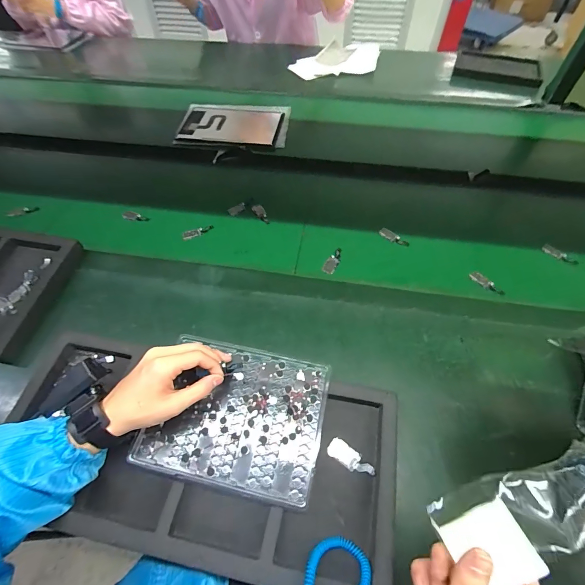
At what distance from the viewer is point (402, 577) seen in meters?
0.334

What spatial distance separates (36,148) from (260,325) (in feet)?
2.489

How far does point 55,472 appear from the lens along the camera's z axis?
332 millimetres

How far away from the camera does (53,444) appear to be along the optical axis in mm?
343

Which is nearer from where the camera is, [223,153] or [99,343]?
[99,343]

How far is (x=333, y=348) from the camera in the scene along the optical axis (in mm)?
499

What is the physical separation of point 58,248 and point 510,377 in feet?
2.492

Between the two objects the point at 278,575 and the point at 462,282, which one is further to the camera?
the point at 462,282

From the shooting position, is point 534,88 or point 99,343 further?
point 534,88

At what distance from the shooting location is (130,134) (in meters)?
0.986

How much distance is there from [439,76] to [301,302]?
0.947m

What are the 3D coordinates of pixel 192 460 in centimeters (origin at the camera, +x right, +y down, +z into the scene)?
(-11.8, 19.8, 38.8)

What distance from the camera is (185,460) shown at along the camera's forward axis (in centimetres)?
38.9

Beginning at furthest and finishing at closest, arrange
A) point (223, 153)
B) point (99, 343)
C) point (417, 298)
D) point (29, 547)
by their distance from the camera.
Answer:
point (29, 547), point (223, 153), point (417, 298), point (99, 343)

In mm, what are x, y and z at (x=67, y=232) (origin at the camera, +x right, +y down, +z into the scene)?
(-452, -121, 659)

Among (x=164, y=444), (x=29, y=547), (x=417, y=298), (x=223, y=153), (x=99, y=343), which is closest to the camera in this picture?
(x=164, y=444)

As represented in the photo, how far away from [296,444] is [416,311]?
0.936 ft

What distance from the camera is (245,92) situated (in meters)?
0.990

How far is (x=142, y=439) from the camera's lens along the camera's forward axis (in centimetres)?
40.2

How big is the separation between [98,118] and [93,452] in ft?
3.159

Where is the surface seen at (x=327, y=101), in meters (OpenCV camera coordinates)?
(0.105, -0.569, 0.979)

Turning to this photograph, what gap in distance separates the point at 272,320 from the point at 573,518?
0.397 metres

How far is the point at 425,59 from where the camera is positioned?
1052 mm
